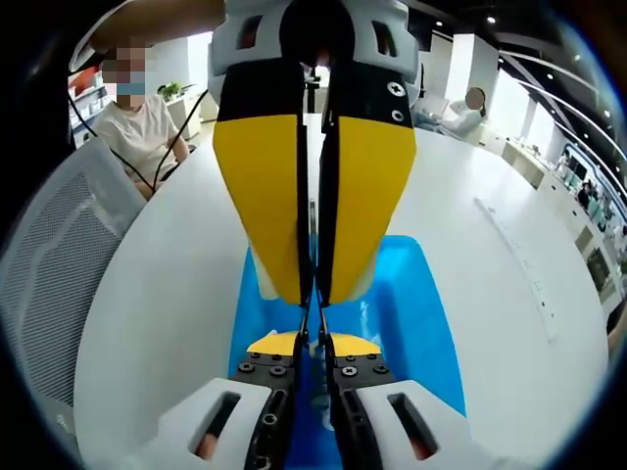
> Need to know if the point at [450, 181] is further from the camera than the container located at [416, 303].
yes
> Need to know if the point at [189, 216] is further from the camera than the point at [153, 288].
yes
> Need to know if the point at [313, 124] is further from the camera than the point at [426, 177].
yes
